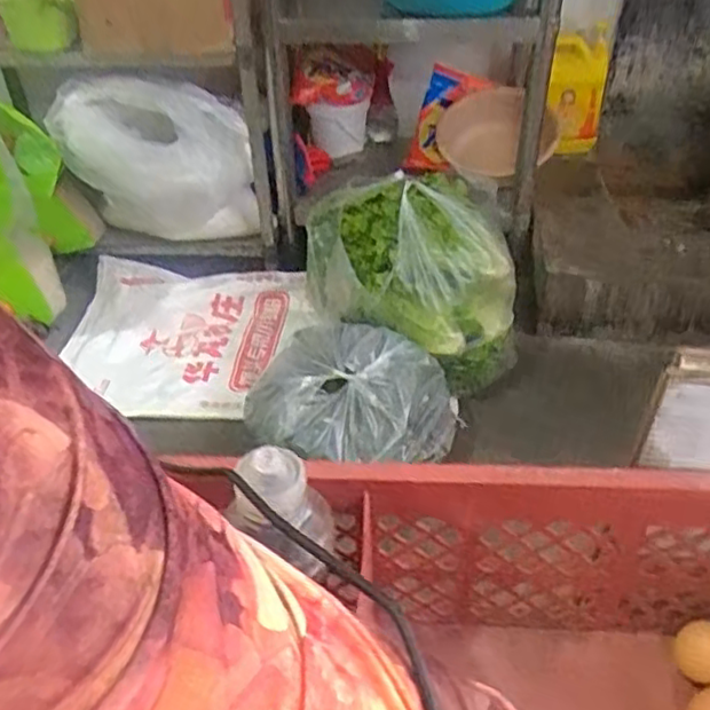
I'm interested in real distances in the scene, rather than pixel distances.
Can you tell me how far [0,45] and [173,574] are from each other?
166.7 centimetres

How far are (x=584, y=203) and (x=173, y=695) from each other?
5.619 feet

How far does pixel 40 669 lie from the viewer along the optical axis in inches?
7.59

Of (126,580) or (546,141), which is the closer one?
(126,580)

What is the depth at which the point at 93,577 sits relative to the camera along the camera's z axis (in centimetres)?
19.6

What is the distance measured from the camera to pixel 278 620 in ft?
0.799

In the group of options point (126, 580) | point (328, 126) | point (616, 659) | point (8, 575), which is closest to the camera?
point (8, 575)

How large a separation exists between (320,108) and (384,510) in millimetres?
1405

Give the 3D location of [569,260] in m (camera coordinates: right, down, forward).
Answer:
(0.477, -0.210, 1.665)

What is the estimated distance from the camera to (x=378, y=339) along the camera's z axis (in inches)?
54.25

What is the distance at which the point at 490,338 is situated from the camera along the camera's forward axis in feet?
4.704

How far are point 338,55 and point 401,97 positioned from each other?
20.0 cm

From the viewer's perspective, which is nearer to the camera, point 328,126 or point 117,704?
point 117,704

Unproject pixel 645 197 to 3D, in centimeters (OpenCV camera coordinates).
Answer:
(84.6, -45.9, 218.5)

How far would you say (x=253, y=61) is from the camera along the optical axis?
1.427 m

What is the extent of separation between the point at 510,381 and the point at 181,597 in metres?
1.611

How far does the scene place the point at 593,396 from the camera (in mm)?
1686

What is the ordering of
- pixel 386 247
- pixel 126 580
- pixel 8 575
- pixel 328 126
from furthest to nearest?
pixel 328 126 > pixel 386 247 > pixel 126 580 > pixel 8 575

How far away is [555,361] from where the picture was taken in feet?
5.538

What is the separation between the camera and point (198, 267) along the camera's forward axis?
1.809 m

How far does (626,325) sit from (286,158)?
84.2cm

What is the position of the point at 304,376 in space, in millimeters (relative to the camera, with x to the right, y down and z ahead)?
(-91, 38, 1338)
